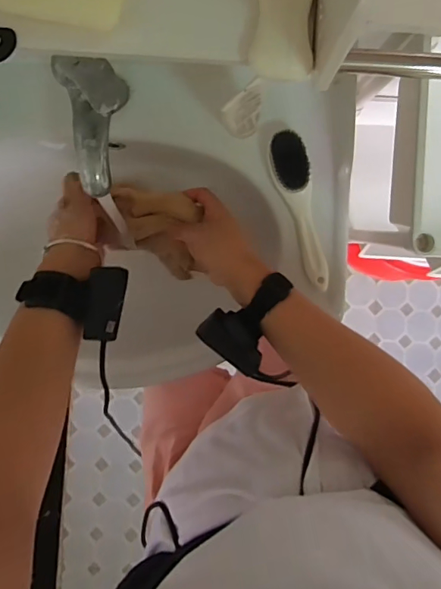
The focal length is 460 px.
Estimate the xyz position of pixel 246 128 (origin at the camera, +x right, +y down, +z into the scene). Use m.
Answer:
(0.029, -0.191, 0.493)

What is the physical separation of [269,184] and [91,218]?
8.28 inches

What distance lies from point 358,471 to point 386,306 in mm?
1018

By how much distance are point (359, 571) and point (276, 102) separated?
0.46m

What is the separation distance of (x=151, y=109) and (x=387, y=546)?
0.49m

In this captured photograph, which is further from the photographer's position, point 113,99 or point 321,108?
point 321,108

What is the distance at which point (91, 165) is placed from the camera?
0.46 metres

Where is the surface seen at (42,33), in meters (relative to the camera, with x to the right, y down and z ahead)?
(-0.132, -0.194, 0.319)

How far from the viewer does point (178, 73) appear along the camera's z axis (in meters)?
0.52

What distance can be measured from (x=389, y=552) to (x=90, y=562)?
138.4 cm

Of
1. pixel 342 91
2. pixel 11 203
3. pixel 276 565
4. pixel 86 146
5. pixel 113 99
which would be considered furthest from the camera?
pixel 11 203

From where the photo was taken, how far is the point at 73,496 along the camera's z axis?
1476 mm

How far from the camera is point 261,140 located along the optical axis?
20.93 inches

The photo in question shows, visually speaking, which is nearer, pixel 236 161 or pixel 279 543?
pixel 279 543

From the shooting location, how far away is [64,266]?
47.8 centimetres

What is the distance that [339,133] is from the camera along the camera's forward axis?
52.6cm

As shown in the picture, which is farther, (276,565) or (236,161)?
(236,161)

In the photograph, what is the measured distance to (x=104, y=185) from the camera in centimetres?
46.7

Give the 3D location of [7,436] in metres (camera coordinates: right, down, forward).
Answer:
(-0.164, 0.102, 0.407)

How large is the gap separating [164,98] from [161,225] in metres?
0.16

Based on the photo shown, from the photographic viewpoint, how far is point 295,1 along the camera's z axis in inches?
11.38

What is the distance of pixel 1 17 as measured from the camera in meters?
0.31

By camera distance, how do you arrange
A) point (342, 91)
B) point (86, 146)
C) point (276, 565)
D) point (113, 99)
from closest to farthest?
point (276, 565) → point (113, 99) → point (86, 146) → point (342, 91)
